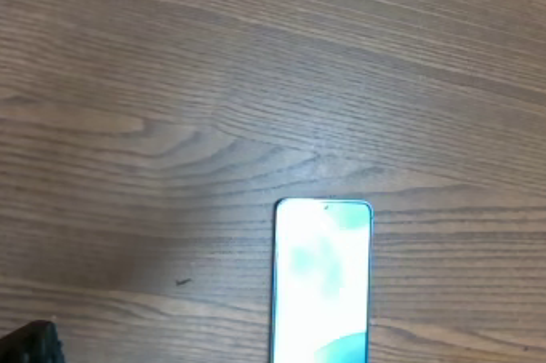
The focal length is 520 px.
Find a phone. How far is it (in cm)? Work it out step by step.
Position in the image: (322, 227)
Edge pixels: (273, 304), (369, 307)
Size in pixels = sqrt((369 - 273)**2 + (307 - 304)**2) = 96 px
Real size ~ 7.4 cm
Distance = focal length * real size / size in pixels = 520 * 7.4 / 96 = 40.1 cm
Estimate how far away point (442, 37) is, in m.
0.44
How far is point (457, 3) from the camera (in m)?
0.44
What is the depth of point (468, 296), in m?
0.43
